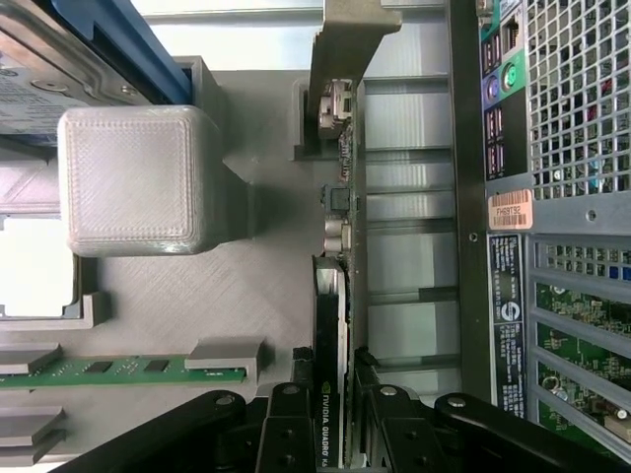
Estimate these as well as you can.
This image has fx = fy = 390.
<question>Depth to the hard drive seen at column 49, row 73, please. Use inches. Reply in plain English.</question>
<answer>The distance between the camera and the hard drive seen at column 49, row 73 comes out to 4.3 in.</answer>
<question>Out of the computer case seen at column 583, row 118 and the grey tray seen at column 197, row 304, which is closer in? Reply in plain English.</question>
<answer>Of the computer case seen at column 583, row 118 and the grey tray seen at column 197, row 304, the shallower in depth is the computer case.</answer>
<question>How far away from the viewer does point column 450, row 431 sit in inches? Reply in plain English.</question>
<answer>From the lens, point column 450, row 431 is about 3.7 in away.</answer>
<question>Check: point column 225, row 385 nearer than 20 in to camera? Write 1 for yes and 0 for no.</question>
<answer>1</answer>
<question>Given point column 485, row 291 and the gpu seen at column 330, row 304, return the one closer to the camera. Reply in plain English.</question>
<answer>Comparing how far point column 485, row 291 and the gpu seen at column 330, row 304 are from the camera, the nearer is the gpu seen at column 330, row 304.</answer>
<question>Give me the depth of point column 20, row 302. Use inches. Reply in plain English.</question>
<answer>In camera coordinates, point column 20, row 302 has a depth of 7.7 in.</answer>
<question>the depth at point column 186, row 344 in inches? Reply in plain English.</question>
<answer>Relative to the camera, point column 186, row 344 sits at a depth of 8.5 in.</answer>
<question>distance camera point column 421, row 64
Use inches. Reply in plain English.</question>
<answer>Point column 421, row 64 appears at a camera distance of 8.5 in.</answer>
